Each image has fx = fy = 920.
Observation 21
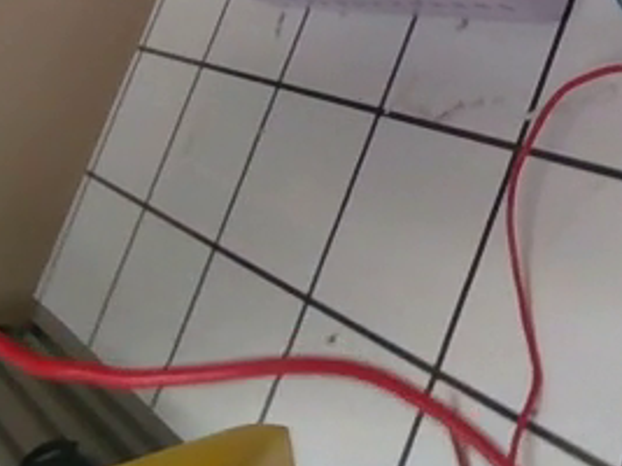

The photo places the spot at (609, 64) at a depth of 13.9 inches.
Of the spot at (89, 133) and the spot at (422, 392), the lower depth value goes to the spot at (422, 392).
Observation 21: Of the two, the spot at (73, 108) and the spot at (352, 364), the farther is the spot at (73, 108).
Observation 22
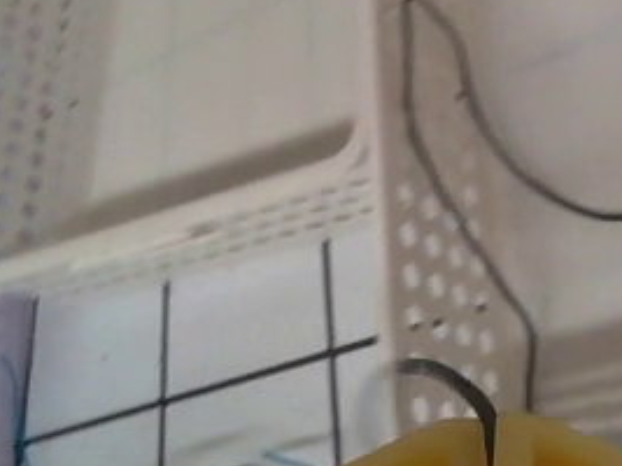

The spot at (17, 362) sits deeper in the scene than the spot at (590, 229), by 7.3 inches.
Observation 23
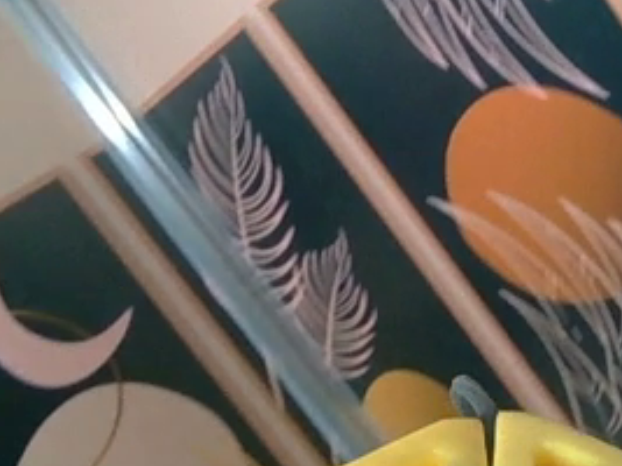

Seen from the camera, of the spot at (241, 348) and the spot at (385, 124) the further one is the spot at (241, 348).
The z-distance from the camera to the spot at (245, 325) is 44.5 inches.
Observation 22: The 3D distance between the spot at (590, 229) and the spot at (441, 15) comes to 4.4 inches.
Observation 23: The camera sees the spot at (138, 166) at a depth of 43.3 inches.
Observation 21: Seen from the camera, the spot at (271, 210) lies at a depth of 20.2 inches.
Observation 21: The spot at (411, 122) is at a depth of 17.4 inches.
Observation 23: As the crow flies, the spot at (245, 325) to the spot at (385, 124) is 13.7 inches.
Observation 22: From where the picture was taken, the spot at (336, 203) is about 15.0 inches away.
